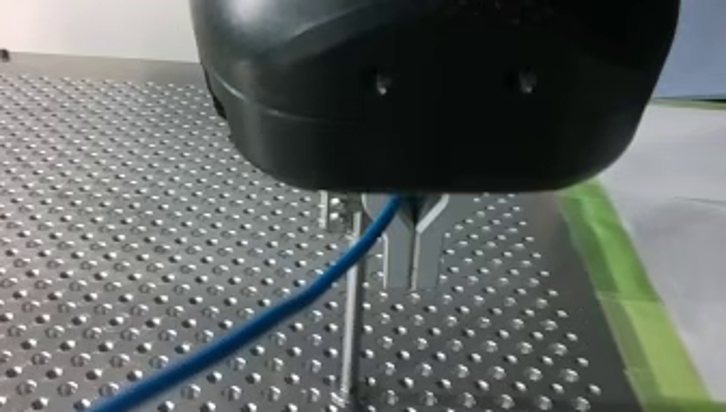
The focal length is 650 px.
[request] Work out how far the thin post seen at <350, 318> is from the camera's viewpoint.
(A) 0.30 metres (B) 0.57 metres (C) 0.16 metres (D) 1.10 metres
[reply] A
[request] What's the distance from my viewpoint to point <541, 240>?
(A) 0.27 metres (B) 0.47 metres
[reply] B
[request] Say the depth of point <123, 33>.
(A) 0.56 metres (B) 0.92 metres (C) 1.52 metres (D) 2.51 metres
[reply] B
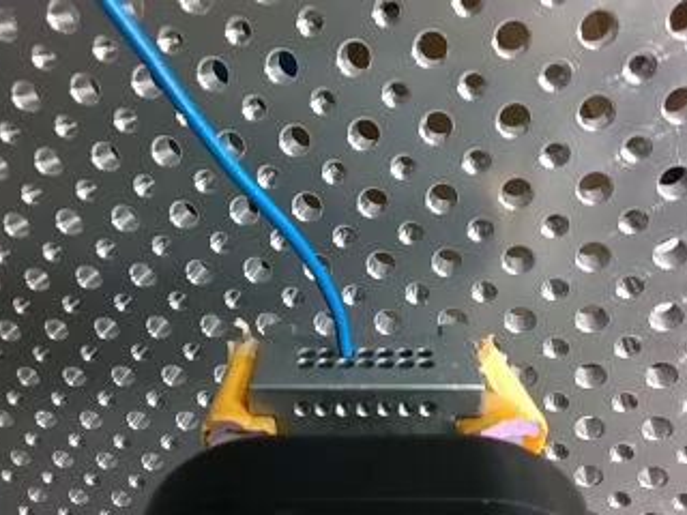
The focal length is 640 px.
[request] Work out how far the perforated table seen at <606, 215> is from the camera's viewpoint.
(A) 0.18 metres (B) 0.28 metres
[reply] A
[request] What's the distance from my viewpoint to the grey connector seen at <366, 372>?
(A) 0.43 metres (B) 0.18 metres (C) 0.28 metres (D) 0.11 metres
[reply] D
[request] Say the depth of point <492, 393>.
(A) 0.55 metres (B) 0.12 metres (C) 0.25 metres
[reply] B
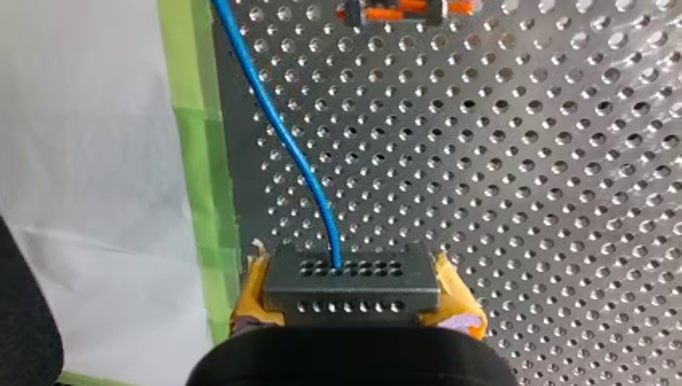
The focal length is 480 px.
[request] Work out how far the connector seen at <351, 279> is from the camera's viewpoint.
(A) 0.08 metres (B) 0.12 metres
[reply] B
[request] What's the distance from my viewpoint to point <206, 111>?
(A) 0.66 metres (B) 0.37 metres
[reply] B
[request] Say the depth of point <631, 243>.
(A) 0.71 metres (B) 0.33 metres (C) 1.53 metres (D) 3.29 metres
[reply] B
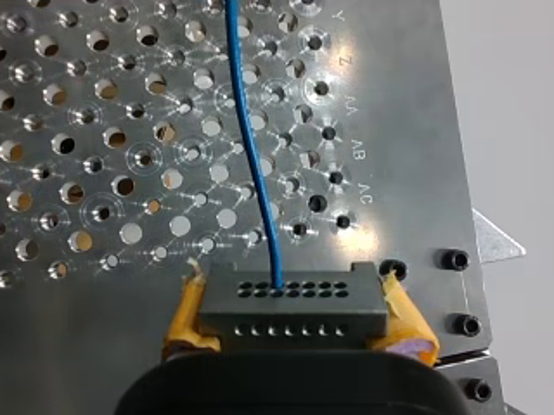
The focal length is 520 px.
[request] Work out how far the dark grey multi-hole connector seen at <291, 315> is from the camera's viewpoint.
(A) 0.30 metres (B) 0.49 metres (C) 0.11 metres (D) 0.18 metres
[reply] C
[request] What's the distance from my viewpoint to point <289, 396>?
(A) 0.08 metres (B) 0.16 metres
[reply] A
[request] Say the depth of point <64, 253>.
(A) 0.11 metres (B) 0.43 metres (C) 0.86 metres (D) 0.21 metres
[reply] D
